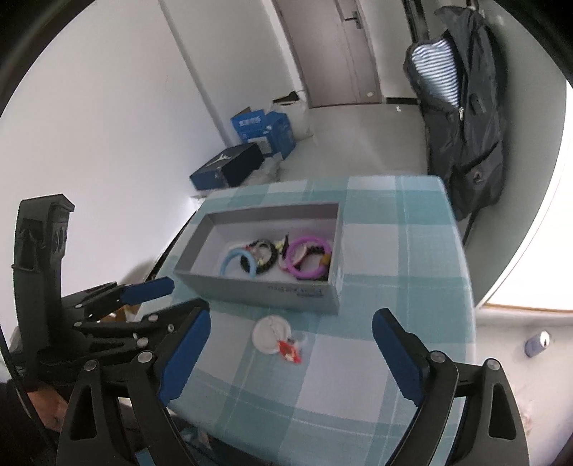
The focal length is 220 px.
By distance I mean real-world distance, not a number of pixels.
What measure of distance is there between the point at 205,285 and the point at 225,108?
1433 millimetres

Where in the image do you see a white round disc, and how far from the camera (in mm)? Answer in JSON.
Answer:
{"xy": [270, 333], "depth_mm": 217}

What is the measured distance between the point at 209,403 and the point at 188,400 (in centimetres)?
3.0

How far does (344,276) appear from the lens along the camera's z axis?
23.5 cm

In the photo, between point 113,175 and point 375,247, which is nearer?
point 375,247

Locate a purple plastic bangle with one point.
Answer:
(309,259)

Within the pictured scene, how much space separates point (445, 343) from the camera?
0.152 metres

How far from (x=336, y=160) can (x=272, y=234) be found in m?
1.114

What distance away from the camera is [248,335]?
224 mm

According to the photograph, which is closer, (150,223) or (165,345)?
(165,345)

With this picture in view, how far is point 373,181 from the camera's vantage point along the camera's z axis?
1.053 ft

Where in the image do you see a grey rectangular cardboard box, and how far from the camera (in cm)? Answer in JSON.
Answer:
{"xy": [258, 292], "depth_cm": 20.8}

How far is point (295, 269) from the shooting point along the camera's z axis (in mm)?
238

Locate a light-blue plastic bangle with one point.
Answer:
(238,264)

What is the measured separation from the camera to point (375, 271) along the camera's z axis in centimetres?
22.7

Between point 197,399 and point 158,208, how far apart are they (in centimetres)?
101.9

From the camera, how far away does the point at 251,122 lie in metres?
1.226

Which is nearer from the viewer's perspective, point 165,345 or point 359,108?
point 165,345

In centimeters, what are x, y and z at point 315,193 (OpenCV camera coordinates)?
(3.6, -8.7, 34.2)

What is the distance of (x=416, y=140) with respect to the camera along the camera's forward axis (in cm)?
118.5

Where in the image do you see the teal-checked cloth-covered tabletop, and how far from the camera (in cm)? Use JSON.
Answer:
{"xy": [394, 251], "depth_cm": 23.4}

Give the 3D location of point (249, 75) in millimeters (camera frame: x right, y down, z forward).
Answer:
(-341, -1379, 1339)
